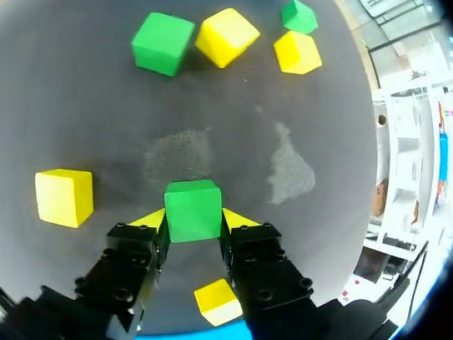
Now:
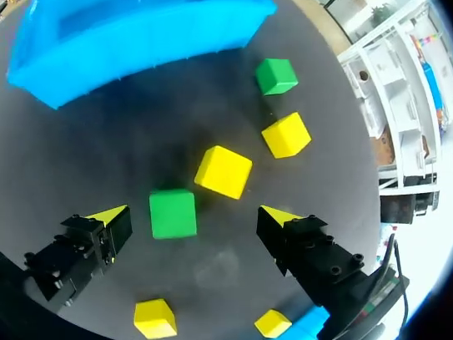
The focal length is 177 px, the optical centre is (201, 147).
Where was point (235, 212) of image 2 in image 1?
[229, 81]
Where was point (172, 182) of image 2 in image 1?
hidden
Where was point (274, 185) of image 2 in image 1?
[275, 83]
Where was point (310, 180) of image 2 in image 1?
[314, 107]
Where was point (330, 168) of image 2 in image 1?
[335, 115]
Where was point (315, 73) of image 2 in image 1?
[336, 43]
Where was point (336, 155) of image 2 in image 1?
[343, 110]
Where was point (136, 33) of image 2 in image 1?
out of view
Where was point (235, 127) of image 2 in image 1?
hidden
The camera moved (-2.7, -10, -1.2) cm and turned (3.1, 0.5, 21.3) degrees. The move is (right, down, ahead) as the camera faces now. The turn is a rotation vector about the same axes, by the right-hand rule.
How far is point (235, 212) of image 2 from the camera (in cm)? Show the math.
In image 1: (229, 81)
Lens distortion: too large to triangulate
Estimated depth ≈ 13.8 cm
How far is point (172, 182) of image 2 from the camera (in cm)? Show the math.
In image 1: hidden, so can't triangulate
Estimated depth ≈ 13.4 cm
